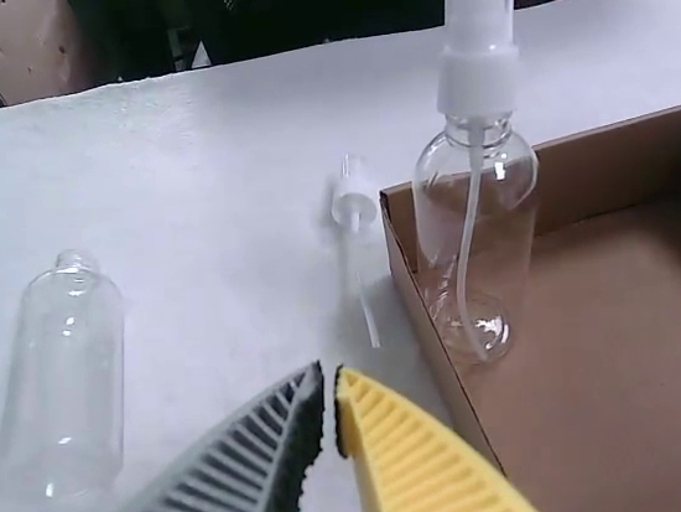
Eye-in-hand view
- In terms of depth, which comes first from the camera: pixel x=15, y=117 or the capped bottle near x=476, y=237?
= capped bottle near x=476, y=237
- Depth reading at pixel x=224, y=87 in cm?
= 40.8
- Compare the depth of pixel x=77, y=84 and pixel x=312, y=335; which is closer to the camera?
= pixel x=312, y=335
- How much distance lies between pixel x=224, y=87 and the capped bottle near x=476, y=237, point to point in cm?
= 28.3
